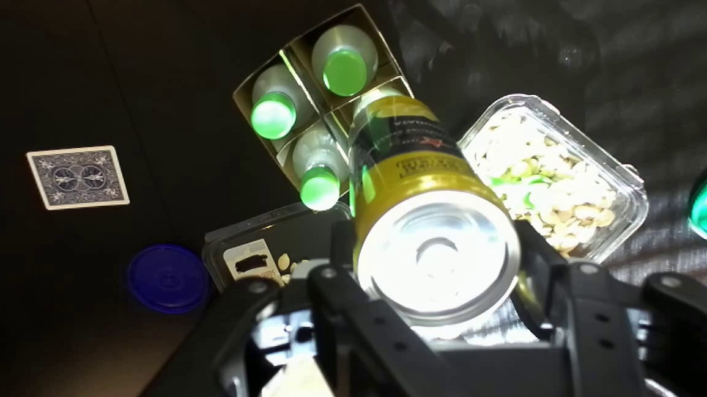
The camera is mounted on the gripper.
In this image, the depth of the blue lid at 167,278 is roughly 0.509 m.
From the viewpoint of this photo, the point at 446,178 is 0.153 m away.
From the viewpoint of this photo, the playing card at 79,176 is 0.466 m away.
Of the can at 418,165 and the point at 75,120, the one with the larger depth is the point at 75,120.
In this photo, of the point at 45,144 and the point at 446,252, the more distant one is the point at 45,144.
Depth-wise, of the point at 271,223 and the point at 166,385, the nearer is the point at 166,385.
